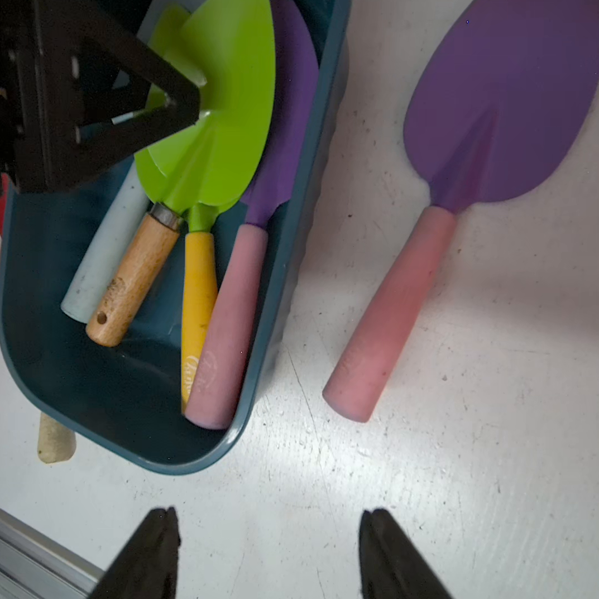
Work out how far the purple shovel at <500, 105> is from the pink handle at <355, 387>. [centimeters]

14.1 cm

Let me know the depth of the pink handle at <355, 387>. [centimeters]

17.7 cm

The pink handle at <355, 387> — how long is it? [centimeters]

10.5 cm

